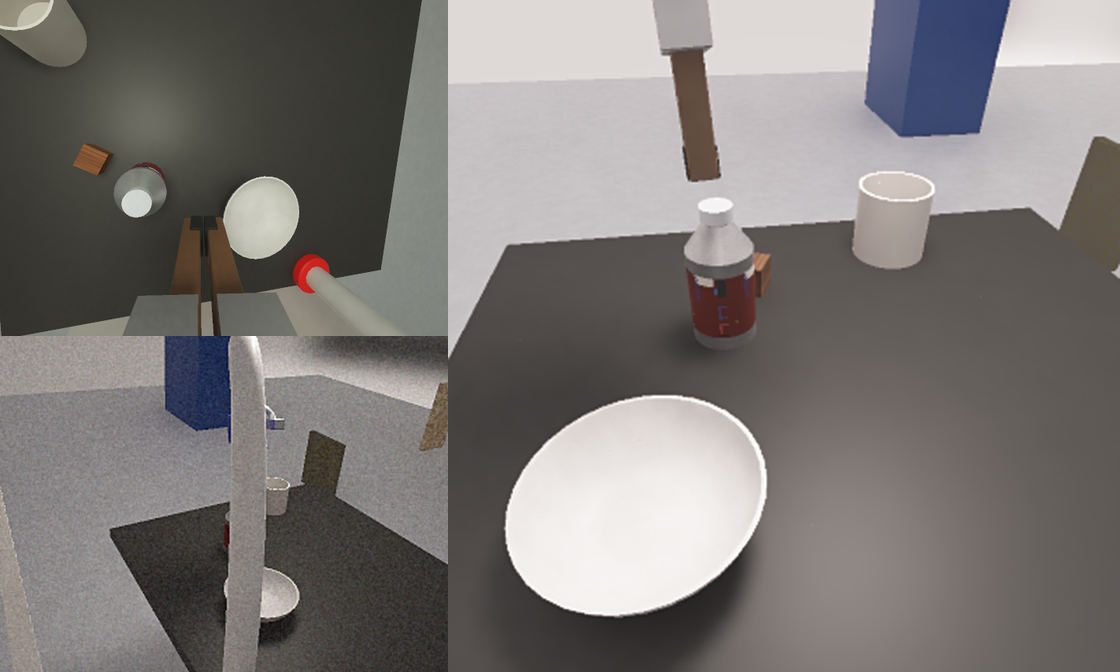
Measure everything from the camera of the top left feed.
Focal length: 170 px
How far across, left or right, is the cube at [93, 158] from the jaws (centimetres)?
Close to 16.3 cm left.
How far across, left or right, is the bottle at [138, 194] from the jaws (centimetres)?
Close to 6.7 cm left.
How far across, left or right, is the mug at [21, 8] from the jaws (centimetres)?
Close to 25.3 cm left.
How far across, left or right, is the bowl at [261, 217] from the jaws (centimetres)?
Close to 13.0 cm right.
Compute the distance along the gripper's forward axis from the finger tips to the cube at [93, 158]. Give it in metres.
Estimated 0.121 m.
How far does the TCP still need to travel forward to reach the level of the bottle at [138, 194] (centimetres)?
Something like 3.6 cm.
